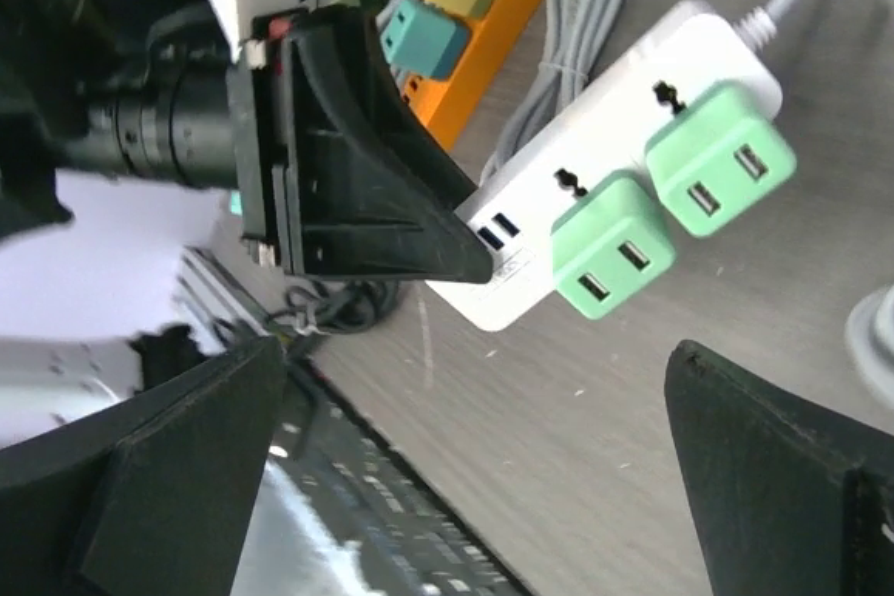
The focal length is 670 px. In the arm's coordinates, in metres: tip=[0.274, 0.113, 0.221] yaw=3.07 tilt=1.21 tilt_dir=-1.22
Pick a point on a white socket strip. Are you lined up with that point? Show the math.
White socket strip: at (694, 53)
Where the gripper would land if lowered vertically: (830, 358)
Gap right in the picture ~ 0.003 m
Gap up in the picture ~ 0.104 m
Picture right, in the arm's axes = (cos(yaw), sin(yaw)) = (cos(3.07), sin(3.07)) = (-0.997, 0.072)
Picture up, in the arm's axes = (-sin(yaw), cos(yaw)) = (-0.072, -0.997)
Move = gap right * picture right + gap up * picture up = 0.003 * (-0.997, 0.072) + 0.104 * (-0.072, -0.997) = (-0.010, -0.103) m
New position = tip + move = (0.274, 0.113) + (-0.010, -0.103) = (0.264, 0.010) m
Distance to move = sqrt((-0.010)**2 + (-0.103)**2) = 0.103 m
Lined up (within 0.02 m)? 0.103 >= 0.02, so no
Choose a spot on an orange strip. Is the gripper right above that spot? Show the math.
Orange strip: at (443, 99)
Where the gripper would land if lowered vertically: (830, 358)
Gap right in the picture ~ -0.229 m
Gap up in the picture ~ 0.181 m
Picture right, in the arm's axes = (cos(yaw), sin(yaw)) = (cos(3.07), sin(3.07)) = (-0.997, 0.072)
Picture up, in the arm's axes = (-sin(yaw), cos(yaw)) = (-0.072, -0.997)
Move = gap right * picture right + gap up * picture up = -0.229 * (-0.997, 0.072) + 0.181 * (-0.072, -0.997) = (0.215, -0.197) m
New position = tip + move = (0.274, 0.113) + (0.215, -0.197) = (0.489, -0.084) m
Distance to move = sqrt(0.215**2 + (-0.197)**2) = 0.292 m
Lined up (within 0.02 m)? 0.292 >= 0.02, so no
